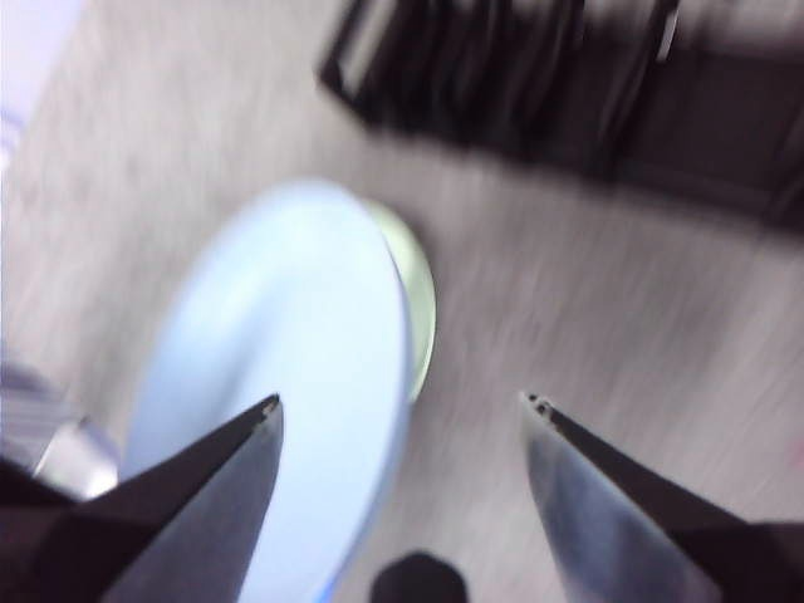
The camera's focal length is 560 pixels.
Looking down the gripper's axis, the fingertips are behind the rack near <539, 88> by 30.7 centimetres.
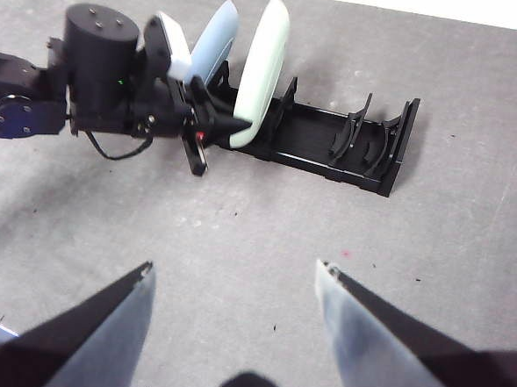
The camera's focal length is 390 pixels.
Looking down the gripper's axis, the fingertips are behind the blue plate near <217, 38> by 41.1 centimetres.
